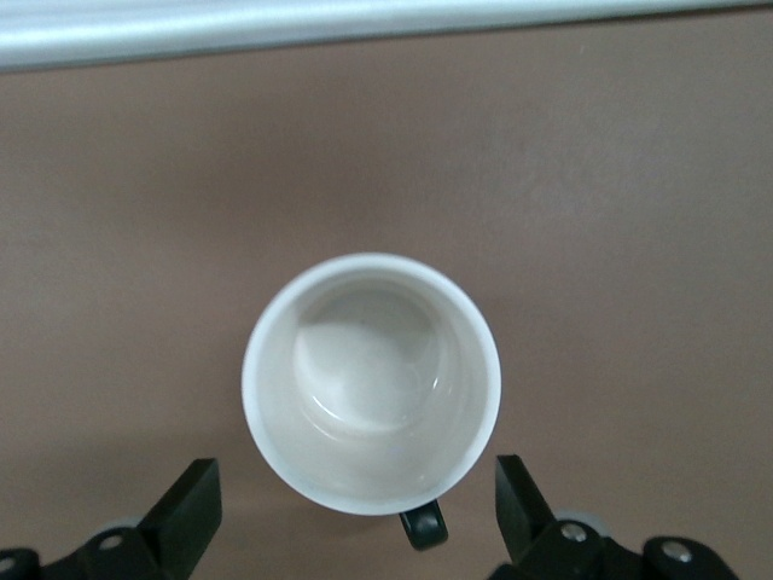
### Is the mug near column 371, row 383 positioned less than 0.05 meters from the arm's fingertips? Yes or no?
No.

